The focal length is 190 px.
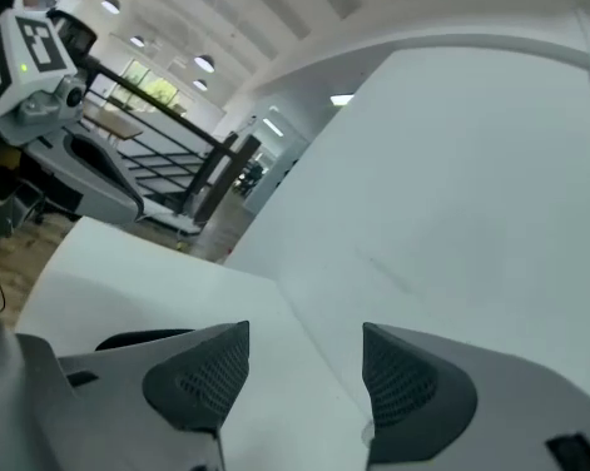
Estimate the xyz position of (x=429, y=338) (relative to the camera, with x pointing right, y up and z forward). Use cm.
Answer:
(5.3, -4.1, 6.0)

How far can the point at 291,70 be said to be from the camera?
6.515 feet

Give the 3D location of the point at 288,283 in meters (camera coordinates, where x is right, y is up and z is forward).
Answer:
(-0.023, -0.171, 0.658)

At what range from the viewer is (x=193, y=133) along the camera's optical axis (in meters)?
1.58

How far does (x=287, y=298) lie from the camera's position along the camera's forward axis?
63.3 cm

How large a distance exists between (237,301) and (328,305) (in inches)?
9.98

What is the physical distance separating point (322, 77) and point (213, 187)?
1782 millimetres

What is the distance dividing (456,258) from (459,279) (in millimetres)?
49

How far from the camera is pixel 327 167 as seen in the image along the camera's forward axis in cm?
77.4

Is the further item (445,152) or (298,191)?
(298,191)

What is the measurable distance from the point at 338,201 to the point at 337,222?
8.8cm

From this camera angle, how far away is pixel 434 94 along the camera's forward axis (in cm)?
52.4

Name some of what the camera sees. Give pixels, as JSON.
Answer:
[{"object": "case", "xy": [135, 341]}]

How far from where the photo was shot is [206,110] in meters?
4.59

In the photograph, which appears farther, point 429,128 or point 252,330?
point 429,128

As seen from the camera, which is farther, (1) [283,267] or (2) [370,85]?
(2) [370,85]

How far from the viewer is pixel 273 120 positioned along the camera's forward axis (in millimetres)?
4594

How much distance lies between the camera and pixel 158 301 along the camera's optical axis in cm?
30.9
